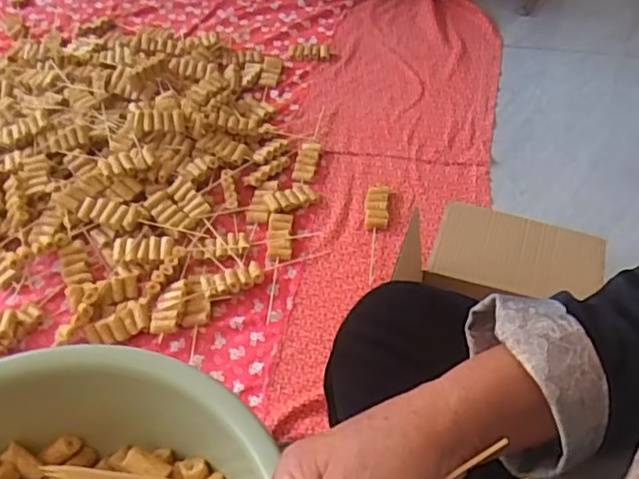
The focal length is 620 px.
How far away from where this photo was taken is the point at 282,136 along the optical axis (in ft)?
4.150

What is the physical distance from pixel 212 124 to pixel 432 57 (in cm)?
60.0

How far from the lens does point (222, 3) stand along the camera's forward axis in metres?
1.607

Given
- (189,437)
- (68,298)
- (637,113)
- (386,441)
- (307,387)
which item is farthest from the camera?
(637,113)

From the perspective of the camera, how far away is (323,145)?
4.173ft

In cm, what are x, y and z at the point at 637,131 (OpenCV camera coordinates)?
(68.2, -23.3, 127.7)

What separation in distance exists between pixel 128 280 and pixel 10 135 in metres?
0.399

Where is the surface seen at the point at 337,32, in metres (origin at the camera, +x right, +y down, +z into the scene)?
(0.046, -0.519, 1.547)

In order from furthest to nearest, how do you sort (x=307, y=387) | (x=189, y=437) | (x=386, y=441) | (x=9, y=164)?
1. (x=9, y=164)
2. (x=307, y=387)
3. (x=189, y=437)
4. (x=386, y=441)

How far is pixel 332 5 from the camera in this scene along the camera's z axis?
1.619 m

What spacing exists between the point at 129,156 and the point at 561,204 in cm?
81.2

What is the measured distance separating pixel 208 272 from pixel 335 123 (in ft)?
1.464

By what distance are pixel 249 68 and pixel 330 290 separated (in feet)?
2.036

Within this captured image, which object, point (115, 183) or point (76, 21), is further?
point (76, 21)

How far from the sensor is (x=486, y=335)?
1.238 ft

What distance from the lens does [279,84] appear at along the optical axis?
139.4 centimetres

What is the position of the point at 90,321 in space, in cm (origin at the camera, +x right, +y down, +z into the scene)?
(-34.5, 12.4, 98.3)

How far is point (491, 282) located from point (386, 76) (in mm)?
684

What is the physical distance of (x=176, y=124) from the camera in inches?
46.70

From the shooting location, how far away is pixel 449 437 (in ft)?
0.971

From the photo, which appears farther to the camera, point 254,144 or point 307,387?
point 254,144

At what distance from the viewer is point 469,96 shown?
4.586 feet

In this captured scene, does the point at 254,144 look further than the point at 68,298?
Yes
